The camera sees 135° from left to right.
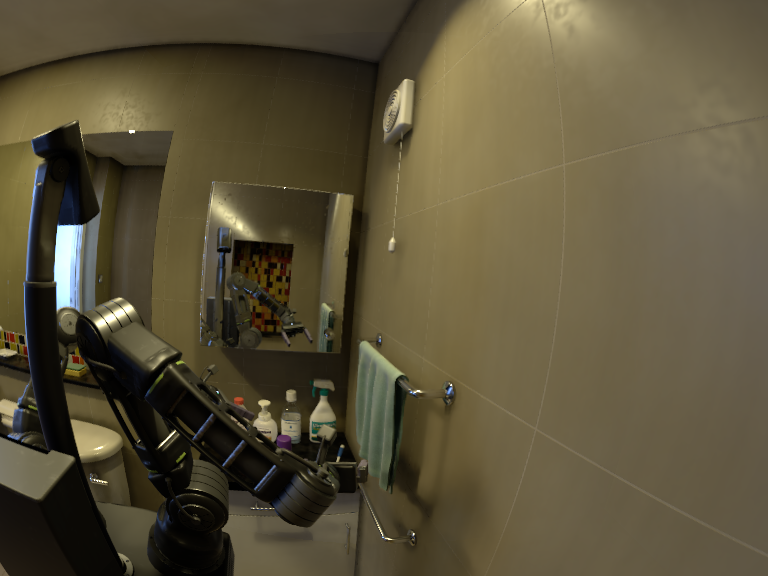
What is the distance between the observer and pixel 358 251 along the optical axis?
1282 mm

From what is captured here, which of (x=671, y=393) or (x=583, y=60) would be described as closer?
(x=671, y=393)

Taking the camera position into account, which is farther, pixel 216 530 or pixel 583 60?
pixel 216 530

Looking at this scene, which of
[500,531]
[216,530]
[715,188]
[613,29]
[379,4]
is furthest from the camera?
[379,4]

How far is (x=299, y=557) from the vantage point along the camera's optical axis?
0.952m

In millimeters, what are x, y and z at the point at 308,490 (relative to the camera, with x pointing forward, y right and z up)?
(317, -87, -232)

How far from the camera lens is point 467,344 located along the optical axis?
0.508m

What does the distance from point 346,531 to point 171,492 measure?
0.918 m

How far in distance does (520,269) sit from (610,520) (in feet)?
1.053

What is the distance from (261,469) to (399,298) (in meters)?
0.560

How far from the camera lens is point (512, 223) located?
0.419 metres

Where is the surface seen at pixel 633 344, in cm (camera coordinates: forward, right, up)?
(23.3, 22.7, -5.1)

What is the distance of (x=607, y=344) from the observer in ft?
0.860

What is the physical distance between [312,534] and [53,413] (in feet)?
3.458

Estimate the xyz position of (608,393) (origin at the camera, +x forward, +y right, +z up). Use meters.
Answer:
(0.252, 0.217, -0.102)

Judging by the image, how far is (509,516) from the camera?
13.62 inches

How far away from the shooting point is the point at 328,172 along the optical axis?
1221 millimetres

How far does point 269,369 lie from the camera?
1206 millimetres

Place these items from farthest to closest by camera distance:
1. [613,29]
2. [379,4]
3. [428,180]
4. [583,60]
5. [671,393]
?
1. [379,4]
2. [428,180]
3. [583,60]
4. [613,29]
5. [671,393]

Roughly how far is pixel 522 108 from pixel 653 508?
0.504 meters

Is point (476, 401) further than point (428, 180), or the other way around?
point (428, 180)

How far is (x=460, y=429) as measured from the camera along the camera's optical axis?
49.8 centimetres

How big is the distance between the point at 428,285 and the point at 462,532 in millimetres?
481
